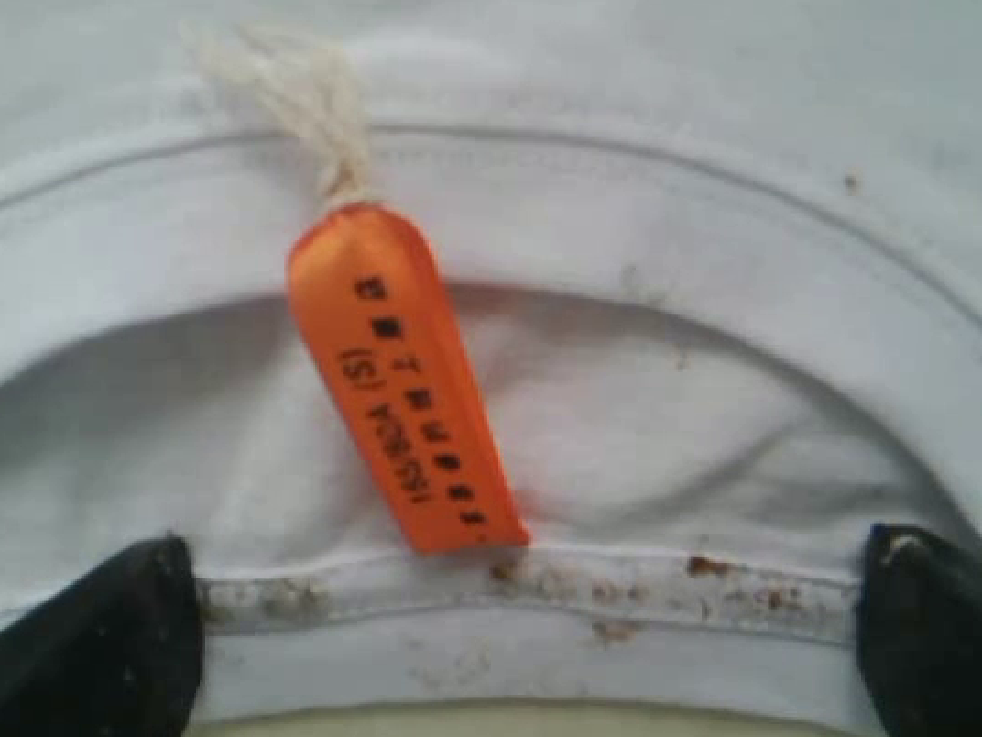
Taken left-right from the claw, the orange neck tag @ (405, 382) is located 1.3 centimetres left.
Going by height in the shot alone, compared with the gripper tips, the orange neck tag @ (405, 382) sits higher.
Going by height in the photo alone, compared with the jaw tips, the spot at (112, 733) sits lower.
